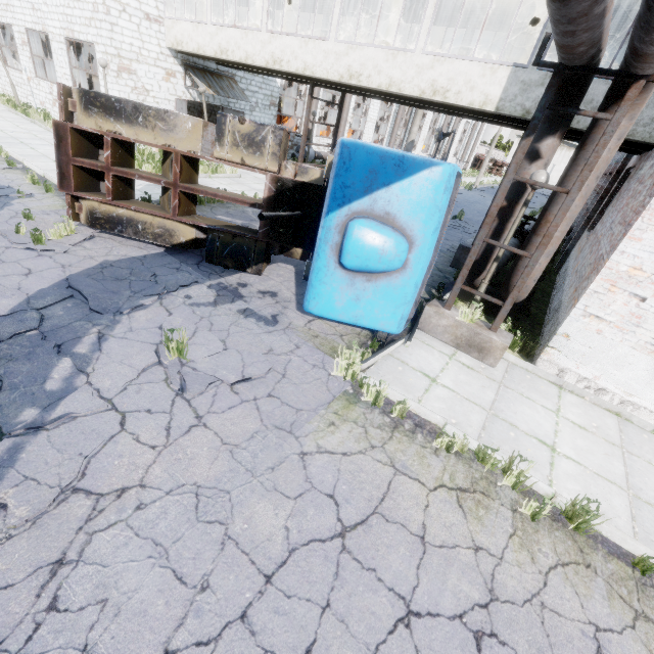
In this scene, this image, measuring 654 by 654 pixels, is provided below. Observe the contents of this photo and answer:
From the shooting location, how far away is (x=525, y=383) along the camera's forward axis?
6.38 meters

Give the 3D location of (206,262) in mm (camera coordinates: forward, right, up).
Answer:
(7781, -2857, 1544)

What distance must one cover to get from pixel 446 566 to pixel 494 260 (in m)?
5.46

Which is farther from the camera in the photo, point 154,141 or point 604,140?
point 154,141

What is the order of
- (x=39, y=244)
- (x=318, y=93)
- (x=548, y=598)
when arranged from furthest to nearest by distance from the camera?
1. (x=318, y=93)
2. (x=39, y=244)
3. (x=548, y=598)

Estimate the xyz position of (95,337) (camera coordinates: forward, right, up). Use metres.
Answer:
(4.98, -3.52, -0.16)

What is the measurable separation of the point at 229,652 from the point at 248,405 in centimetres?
248

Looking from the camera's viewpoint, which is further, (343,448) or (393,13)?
(393,13)

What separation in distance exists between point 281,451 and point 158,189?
11547 mm

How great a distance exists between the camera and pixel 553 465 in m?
4.77

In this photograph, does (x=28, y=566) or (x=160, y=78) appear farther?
(x=160, y=78)

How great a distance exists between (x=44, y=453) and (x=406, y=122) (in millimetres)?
43514

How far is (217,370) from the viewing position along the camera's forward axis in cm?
491

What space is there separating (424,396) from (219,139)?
6.49 m

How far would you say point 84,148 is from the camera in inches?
283

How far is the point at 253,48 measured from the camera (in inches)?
498

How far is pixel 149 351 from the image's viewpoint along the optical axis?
16.3 feet

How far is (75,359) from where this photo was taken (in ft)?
14.9

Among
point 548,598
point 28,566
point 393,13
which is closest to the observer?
point 28,566

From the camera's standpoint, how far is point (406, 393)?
539 centimetres

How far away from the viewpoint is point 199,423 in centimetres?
411

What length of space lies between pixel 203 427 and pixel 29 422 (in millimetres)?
1835

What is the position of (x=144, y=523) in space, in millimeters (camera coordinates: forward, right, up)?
(3086, -1721, -1856)
